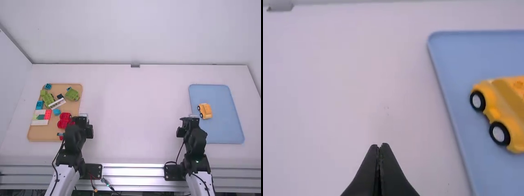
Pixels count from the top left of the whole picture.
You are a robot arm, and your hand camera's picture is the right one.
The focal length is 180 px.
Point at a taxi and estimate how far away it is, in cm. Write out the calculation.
Position in the image: (502, 114)
Endpoints: (497, 78), (497, 143)
Apparent size = 143 - 78 = 65 px
Physical size ≈ 7.7 cm
Distance from the camera = focal length × physical size / apparent size = 180 × 7.7 / 65 = 21.3 cm
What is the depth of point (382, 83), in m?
0.285
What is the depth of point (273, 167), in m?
0.204
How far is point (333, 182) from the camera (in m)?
0.193
